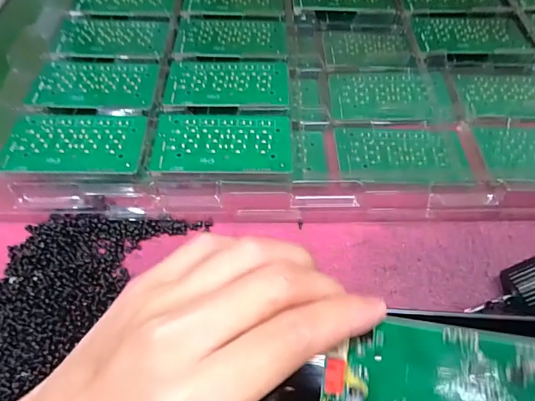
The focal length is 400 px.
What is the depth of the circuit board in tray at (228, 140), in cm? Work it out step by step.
Endpoints: (153, 143), (291, 143)
Actual size ~ 10.8 cm
Size in pixels = 291 - 153 = 138 px
Depth = focal length * actual size / size in pixels = 400 * 10.8 / 138 = 31.3 cm
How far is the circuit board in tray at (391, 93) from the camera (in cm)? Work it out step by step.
Endpoints: (329, 96), (449, 96)
Actual size ~ 10.9 cm
Size in pixels = 449 - 329 = 120 px
Depth = focal length * actual size / size in pixels = 400 * 10.9 / 120 = 36.3 cm
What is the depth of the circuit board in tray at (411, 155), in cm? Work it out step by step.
Endpoints: (337, 153), (466, 158)
Actual size ~ 10.5 cm
Size in pixels = sqrt((466 - 337)**2 + (158 - 153)**2) = 129 px
Depth = focal length * actual size / size in pixels = 400 * 10.5 / 129 = 32.6 cm
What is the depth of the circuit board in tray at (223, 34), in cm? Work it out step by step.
Endpoints: (177, 36), (286, 38)
Actual size ~ 10.8 cm
Size in pixels = sqrt((286 - 177)**2 + (38 - 36)**2) = 109 px
Depth = focal length * actual size / size in pixels = 400 * 10.8 / 109 = 39.6 cm
